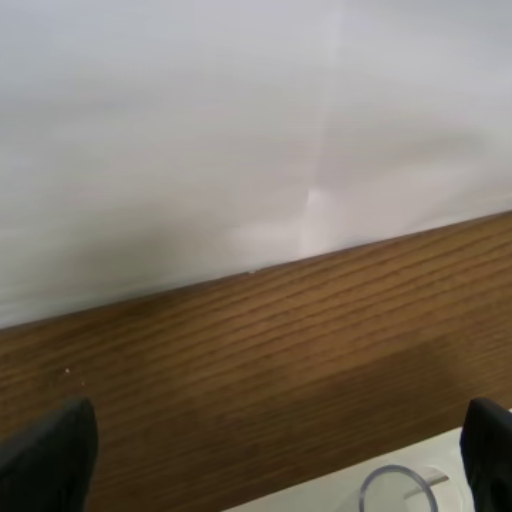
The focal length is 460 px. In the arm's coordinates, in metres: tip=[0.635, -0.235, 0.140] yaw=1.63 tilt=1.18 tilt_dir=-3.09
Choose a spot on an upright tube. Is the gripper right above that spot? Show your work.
Upright tube: pixel (400, 488)
Spot straight below the gripper: below the image
Offset right in the image ≈ 0.061 m
Offset up in the image ≈ 0.025 m
Image right, in the arm's axes = (cos(yaw), sin(yaw)) = (cos(1.63), sin(1.63)) = (-0.059, 0.998)
Image up, in the arm's axes = (-sin(yaw), cos(yaw)) = (-0.998, -0.059)
Move = offset right × image right + offset up × image up = 0.061 × (-0.059, 0.998) + 0.025 × (-0.998, -0.059) = (-0.029, 0.059) m
Target = tip + move = (0.635, -0.235) + (-0.029, 0.059) = (0.606, -0.176) m
Distance to move = √((-0.029)² + 0.059²) = 0.066 m
Lined up (within 0.02 m)? 0.066 ≥ 0.02, so no
